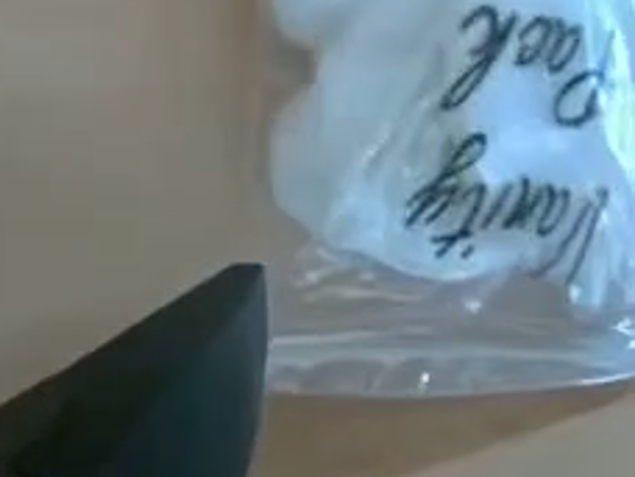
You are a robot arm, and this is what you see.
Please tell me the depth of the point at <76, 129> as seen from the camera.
0.144m.

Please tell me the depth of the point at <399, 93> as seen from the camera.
0.134m.

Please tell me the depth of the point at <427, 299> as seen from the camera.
0.162m.

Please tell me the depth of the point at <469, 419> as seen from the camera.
0.174m.

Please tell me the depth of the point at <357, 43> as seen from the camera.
0.134m.

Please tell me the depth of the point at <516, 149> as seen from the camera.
0.144m.

